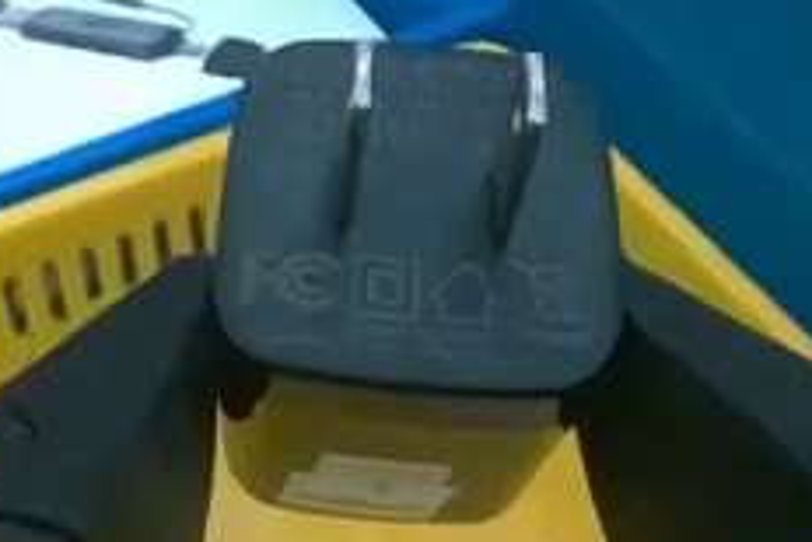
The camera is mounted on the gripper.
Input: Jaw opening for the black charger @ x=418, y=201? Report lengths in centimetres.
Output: 3.1 centimetres
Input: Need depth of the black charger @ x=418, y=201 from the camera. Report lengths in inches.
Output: I'd say 3.7 inches.
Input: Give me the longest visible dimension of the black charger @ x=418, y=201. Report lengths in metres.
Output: Looks like 0.045 metres.
